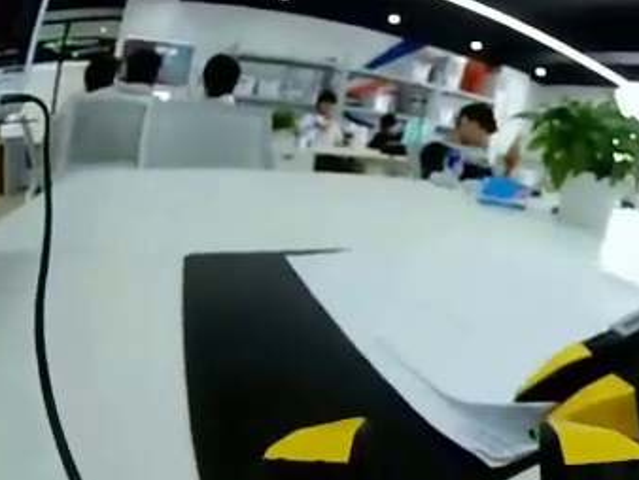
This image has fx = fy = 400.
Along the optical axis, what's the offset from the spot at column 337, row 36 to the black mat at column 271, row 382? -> Around -495.6 centimetres
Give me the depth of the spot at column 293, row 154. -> Around 291.4 centimetres
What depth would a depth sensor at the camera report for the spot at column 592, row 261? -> Around 47.1 centimetres
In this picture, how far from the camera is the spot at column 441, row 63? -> Around 547.5 centimetres
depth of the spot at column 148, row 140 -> Around 113.5 centimetres
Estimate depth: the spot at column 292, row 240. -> Around 46.1 centimetres
